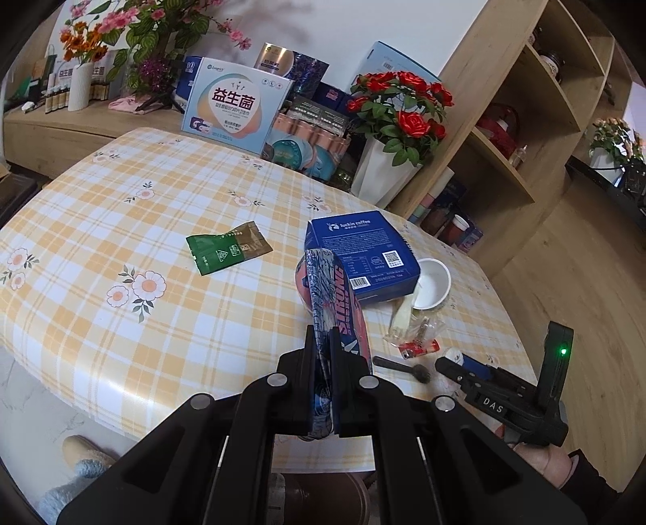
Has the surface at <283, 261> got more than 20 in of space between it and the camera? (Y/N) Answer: N
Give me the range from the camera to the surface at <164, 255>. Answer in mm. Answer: Approx. 255 mm
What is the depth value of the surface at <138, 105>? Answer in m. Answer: Approx. 0.558 m
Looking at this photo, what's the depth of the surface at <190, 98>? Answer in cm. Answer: Approx. 51.2 cm
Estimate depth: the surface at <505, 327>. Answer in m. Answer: Approx. 0.568 m
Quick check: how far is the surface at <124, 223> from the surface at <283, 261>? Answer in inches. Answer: Approx. 9.2 in
